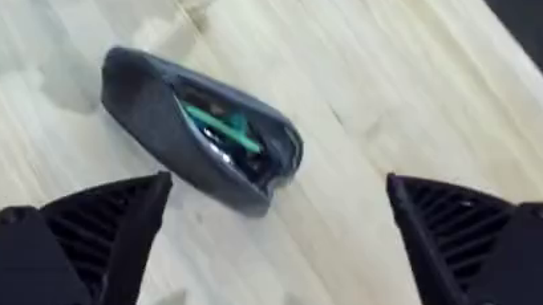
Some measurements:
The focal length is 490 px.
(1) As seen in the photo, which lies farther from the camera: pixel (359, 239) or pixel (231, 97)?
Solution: pixel (359, 239)
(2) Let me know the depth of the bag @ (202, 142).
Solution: 46.3 centimetres
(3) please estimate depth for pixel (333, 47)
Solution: 63.8 centimetres
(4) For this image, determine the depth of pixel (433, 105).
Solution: 64.2 centimetres
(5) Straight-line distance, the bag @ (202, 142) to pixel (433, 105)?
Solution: 33.7 centimetres
